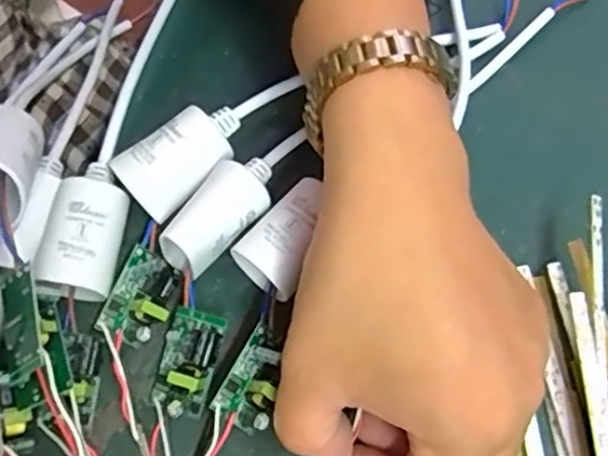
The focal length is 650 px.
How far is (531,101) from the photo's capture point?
29.7 cm

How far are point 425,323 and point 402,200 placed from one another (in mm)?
36

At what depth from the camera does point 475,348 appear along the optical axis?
184mm

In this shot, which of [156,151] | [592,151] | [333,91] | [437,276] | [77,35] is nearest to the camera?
[437,276]

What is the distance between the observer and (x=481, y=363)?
182 millimetres

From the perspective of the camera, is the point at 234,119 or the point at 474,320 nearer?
the point at 474,320

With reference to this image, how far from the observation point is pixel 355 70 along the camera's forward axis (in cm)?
20.6

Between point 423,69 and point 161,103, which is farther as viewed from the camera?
point 161,103

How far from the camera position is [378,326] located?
18.4 cm

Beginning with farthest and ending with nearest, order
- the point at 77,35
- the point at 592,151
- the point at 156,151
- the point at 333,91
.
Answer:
1. the point at 77,35
2. the point at 592,151
3. the point at 156,151
4. the point at 333,91

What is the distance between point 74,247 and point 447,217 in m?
0.135

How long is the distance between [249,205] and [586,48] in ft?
0.584

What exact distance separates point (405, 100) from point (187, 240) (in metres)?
0.091

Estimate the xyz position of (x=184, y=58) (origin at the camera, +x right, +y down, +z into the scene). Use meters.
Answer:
(-0.055, -0.078, 0.301)

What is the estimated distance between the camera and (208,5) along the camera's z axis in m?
0.306

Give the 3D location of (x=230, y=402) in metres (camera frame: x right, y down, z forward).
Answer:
(-0.026, 0.062, 0.230)

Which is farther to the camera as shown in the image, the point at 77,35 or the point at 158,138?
the point at 77,35

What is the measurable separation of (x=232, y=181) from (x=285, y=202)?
2.2cm

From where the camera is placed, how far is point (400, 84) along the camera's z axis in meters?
0.205

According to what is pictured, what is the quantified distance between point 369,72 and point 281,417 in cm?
11.6

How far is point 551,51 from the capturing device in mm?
305

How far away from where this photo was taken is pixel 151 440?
239mm

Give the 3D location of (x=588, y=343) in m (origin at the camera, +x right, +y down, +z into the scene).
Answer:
(0.102, 0.041, 0.232)
